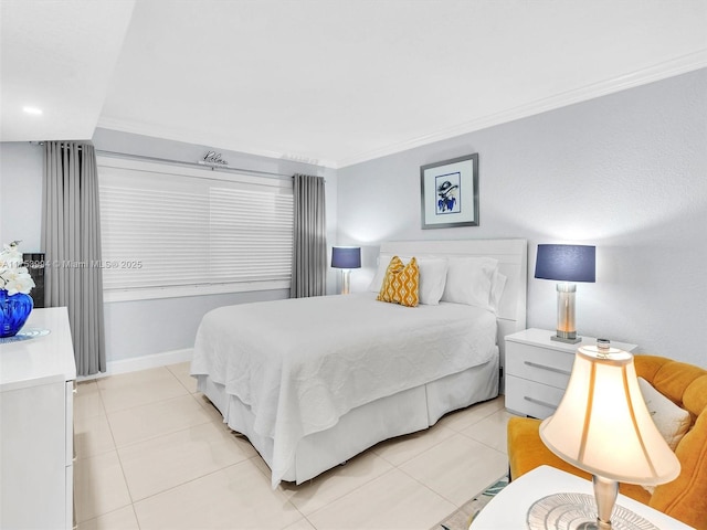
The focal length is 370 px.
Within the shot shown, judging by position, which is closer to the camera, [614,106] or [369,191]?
[614,106]

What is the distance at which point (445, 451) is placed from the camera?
240cm

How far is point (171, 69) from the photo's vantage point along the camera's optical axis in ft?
8.41

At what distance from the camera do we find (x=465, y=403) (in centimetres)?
296

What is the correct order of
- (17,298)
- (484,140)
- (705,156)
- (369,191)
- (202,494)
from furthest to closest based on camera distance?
(369,191) → (484,140) → (705,156) → (202,494) → (17,298)

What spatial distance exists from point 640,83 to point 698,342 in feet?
5.90

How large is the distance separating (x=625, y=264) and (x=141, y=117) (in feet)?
14.1

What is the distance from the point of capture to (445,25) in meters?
2.09

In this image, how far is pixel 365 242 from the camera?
4.96m

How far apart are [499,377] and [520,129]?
7.25ft

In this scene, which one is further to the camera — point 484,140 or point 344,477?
point 484,140

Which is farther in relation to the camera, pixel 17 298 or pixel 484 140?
pixel 484 140

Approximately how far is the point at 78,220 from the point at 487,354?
3.82m

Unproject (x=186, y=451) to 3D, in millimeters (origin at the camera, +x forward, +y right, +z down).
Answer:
(2387, -1077, 1198)

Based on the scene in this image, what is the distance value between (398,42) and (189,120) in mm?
2328

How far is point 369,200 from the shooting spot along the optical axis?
15.9 ft

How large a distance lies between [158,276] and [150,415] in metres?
1.57

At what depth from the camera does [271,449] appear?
6.86ft

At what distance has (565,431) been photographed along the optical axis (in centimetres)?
87

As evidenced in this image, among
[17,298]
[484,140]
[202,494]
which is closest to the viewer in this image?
[17,298]

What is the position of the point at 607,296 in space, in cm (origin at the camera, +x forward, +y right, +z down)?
(279, 191, 24)

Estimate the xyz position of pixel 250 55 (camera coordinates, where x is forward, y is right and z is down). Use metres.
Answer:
(2.41, -0.67, -1.36)

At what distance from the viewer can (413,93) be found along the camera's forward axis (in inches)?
117
